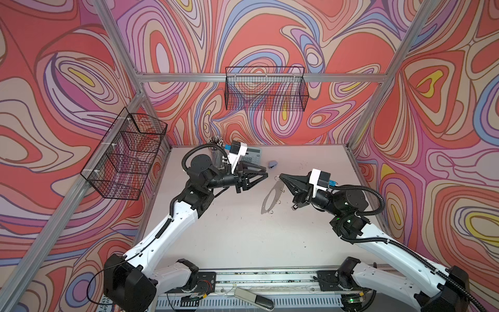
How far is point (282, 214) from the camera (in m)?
0.95
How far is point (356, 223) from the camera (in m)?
0.55
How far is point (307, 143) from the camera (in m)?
1.29
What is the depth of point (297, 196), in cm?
57.6
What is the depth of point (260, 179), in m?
0.58
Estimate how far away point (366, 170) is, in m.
1.14
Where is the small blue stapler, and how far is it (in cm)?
(274, 163), 113.7 cm
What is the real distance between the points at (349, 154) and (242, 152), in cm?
95.3
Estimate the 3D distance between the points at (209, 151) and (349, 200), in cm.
74.7
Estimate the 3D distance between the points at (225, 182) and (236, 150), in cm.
10.5
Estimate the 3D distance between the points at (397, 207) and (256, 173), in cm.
74.9
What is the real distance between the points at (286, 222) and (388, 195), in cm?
53.3
